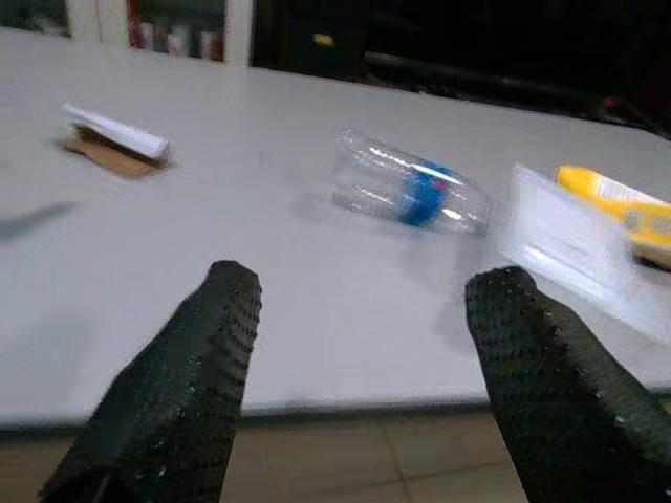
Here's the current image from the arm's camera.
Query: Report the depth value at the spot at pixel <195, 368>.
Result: 6.3 cm.
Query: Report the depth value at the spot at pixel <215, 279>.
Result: 8.8 cm.
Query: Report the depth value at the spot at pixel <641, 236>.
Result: 35.7 cm.
